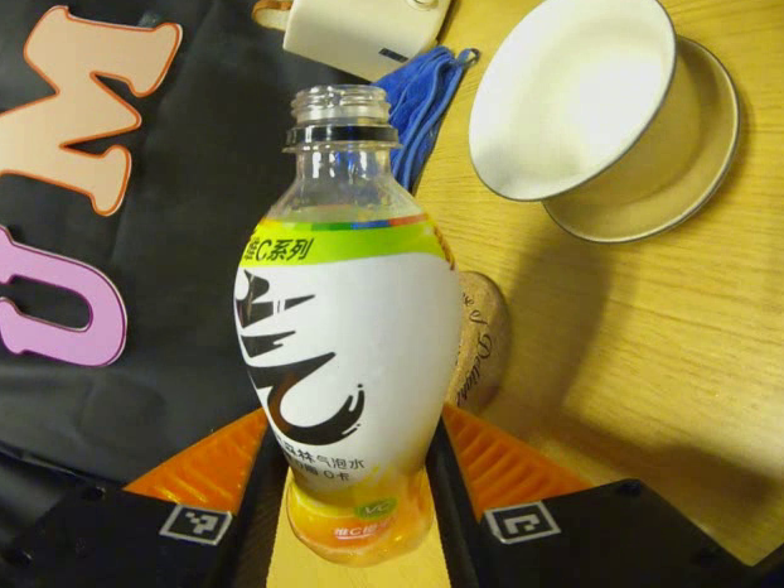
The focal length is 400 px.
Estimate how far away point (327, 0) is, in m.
0.322
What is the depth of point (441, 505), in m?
0.078
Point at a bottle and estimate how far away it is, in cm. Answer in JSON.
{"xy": [349, 302], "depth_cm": 7.8}
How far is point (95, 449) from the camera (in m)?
0.550
